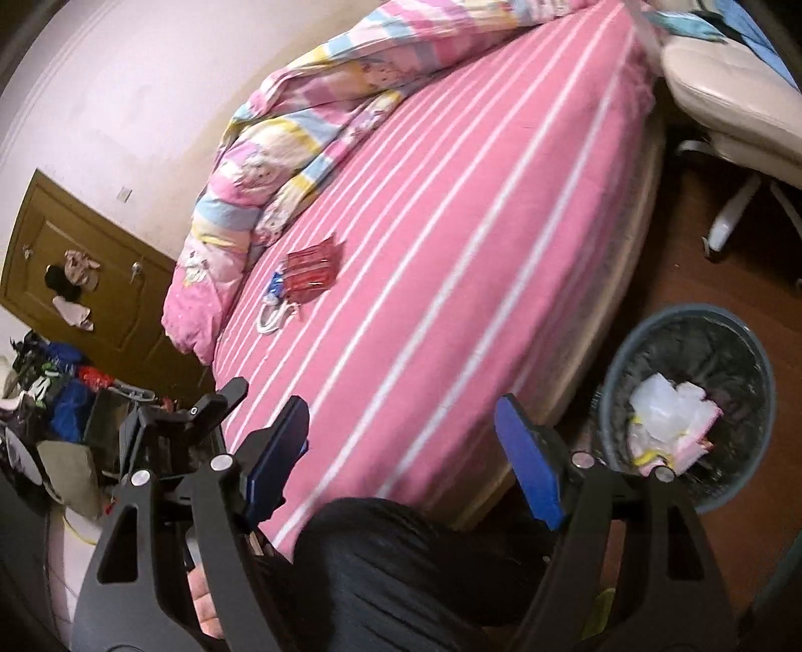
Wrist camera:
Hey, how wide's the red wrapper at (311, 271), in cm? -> about 10.8 cm
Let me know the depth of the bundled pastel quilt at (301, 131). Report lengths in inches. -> about 25.7 in
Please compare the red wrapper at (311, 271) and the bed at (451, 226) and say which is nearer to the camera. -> the bed
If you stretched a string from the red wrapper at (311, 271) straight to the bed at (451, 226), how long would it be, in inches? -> about 9.6 in
